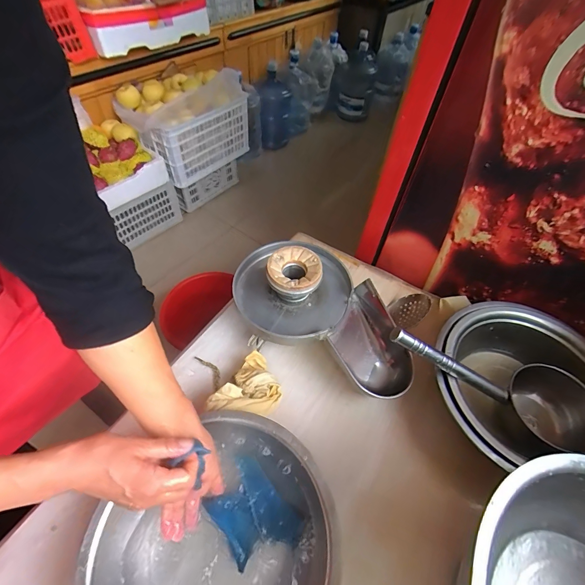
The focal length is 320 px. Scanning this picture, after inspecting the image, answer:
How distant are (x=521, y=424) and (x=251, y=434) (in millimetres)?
447

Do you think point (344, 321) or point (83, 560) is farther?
point (344, 321)

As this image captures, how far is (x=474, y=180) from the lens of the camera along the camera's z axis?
597 millimetres

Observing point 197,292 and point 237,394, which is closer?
point 237,394

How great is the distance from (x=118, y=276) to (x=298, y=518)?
1.348 ft

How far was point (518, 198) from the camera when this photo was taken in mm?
572

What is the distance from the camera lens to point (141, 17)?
4.084ft

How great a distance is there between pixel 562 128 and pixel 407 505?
0.64 meters

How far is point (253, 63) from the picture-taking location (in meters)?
1.75

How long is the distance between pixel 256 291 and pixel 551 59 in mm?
621

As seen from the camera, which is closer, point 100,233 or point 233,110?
point 100,233

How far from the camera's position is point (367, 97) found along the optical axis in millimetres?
2172

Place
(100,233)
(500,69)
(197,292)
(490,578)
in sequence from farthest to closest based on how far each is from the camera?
(197,292)
(500,69)
(490,578)
(100,233)

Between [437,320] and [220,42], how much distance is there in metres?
1.78

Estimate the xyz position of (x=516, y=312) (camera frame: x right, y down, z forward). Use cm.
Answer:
(43.6, 3.9, 61.8)

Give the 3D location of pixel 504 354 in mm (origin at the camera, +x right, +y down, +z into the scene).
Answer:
(442, 130, 663)

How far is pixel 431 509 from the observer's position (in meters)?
0.51

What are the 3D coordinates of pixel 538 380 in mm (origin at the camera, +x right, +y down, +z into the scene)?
(456, 163, 590)

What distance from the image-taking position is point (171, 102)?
130.1cm

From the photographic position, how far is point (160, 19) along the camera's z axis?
125.7 centimetres

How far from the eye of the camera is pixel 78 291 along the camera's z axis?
11.22 inches

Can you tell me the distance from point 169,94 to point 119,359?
137.3cm

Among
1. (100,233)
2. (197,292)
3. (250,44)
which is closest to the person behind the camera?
(100,233)
